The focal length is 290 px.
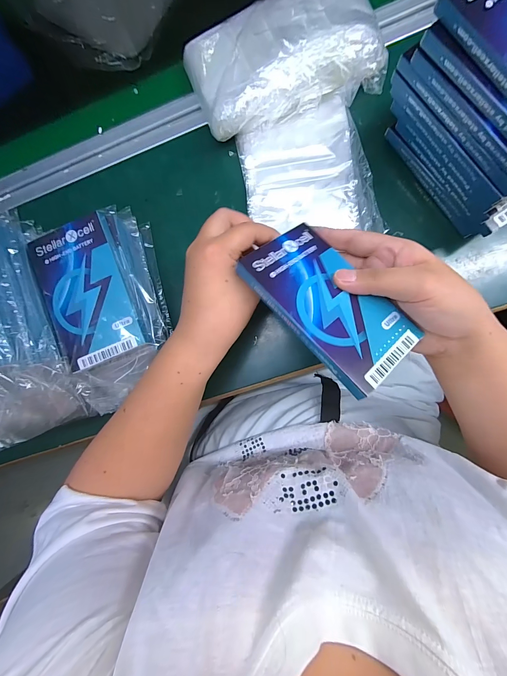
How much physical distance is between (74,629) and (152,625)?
4.6 centimetres

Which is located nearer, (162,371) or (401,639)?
(401,639)

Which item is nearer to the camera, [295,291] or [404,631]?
[404,631]

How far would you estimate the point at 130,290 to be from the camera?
27.0 cm

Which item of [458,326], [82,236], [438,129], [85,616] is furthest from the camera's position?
[82,236]

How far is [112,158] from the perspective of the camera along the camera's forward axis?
1.146 feet

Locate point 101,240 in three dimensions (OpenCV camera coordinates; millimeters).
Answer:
(-140, -90, 267)

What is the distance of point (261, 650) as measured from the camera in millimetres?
138

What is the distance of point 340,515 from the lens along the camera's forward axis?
0.195 m

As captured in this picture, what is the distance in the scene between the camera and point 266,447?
325mm

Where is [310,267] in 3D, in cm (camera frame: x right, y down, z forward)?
(4.4, -5.5, 22.7)

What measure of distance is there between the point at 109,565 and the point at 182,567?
0.058 meters

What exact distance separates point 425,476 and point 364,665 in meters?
0.116

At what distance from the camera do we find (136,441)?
241 mm

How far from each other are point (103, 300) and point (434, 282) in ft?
0.886

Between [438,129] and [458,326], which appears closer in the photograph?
[458,326]

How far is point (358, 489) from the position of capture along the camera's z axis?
211 mm

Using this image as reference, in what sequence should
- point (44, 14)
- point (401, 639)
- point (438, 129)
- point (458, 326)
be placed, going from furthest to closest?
point (44, 14) → point (438, 129) → point (458, 326) → point (401, 639)

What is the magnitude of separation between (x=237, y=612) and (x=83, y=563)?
11.0 centimetres

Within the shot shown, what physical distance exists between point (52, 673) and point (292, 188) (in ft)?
1.255

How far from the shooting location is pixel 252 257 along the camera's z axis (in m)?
0.219

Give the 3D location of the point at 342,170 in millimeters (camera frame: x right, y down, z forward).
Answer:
(91, -171, 296)

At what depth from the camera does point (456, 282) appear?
7.92 inches
